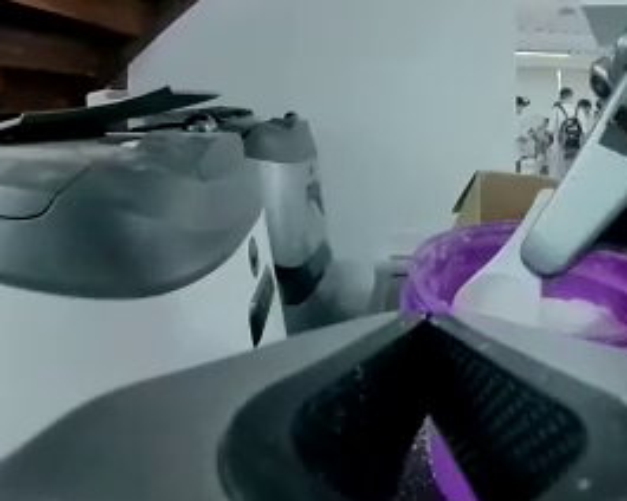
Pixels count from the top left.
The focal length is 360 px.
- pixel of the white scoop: (505, 287)
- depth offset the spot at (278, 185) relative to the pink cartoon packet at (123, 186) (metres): Not visible
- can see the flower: No
